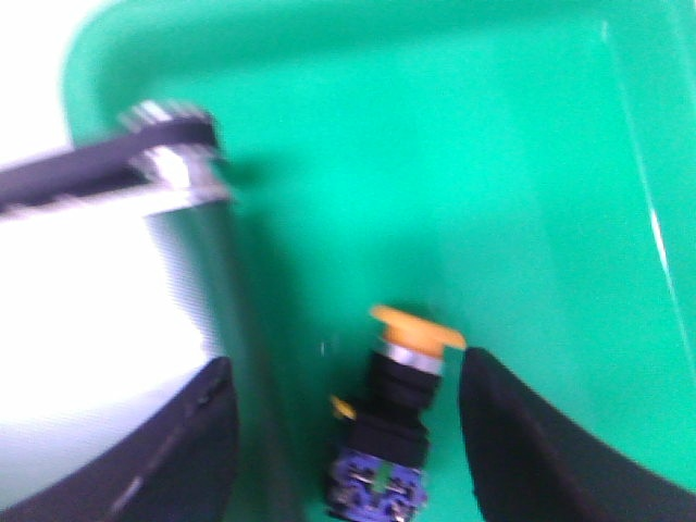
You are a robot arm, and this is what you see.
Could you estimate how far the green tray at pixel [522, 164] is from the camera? 0.253 meters
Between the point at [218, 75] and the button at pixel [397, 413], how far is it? 0.158 meters
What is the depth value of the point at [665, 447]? 0.248 meters
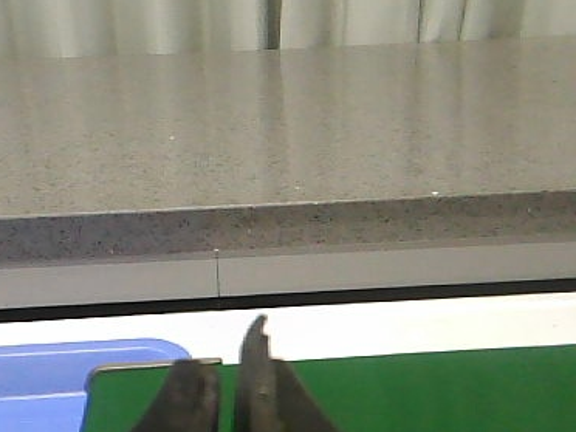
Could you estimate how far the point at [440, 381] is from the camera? 0.427 meters
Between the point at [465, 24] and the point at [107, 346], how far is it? 0.817 meters
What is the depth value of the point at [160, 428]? 0.089 meters
